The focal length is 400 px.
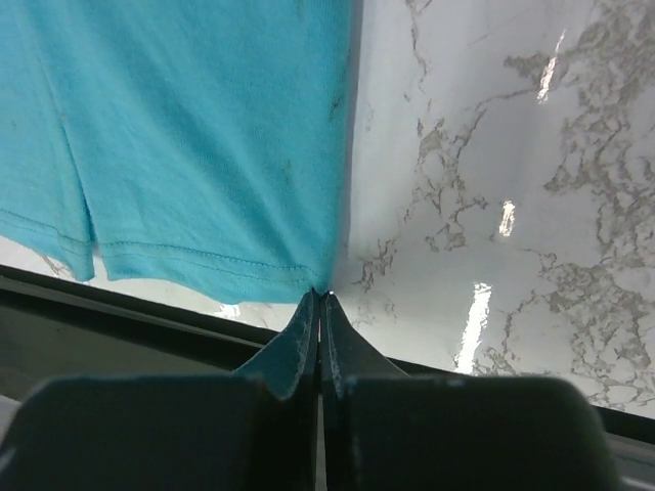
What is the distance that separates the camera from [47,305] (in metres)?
0.236

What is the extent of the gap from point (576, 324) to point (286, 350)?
9.6 centimetres

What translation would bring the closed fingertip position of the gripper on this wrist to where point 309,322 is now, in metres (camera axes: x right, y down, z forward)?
(-0.003, 0.000, -0.038)

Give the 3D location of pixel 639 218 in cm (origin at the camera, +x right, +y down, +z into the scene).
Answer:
(8.3, -0.7, 10.4)

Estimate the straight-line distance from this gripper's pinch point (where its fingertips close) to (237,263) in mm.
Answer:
37

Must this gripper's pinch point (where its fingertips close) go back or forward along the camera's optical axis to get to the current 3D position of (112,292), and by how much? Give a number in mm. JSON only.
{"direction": "forward", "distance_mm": 57}

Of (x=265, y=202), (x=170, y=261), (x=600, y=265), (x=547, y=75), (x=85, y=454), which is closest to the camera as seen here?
(x=85, y=454)

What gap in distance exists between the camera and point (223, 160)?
0.449ft

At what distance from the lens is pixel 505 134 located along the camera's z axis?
10.4 centimetres

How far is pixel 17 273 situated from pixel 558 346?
0.892ft

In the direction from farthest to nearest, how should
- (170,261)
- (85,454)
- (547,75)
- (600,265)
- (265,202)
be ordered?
1. (170,261)
2. (265,202)
3. (600,265)
4. (547,75)
5. (85,454)

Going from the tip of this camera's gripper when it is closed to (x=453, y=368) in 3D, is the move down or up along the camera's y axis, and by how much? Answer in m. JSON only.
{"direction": "down", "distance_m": 0.027}

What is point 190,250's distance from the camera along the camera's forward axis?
163 mm

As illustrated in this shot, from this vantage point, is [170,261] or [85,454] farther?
[170,261]

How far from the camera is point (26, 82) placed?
145 millimetres

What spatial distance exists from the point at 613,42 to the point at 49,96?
0.173 m

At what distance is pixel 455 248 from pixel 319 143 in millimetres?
54

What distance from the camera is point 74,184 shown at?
16.2 cm

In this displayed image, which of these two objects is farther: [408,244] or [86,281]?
[86,281]

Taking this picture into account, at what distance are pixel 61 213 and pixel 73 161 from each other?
30 mm

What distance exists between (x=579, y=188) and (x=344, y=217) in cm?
6.8

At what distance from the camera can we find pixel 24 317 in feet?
0.805

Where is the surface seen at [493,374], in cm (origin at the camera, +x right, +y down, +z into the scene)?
(6.4, 4.9, 15.1)

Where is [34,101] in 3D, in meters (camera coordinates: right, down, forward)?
(-0.109, -0.054, 0.149)

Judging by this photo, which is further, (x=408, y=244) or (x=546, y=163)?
(x=408, y=244)

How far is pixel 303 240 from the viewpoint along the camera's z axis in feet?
0.472

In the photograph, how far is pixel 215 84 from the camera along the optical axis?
0.404ft
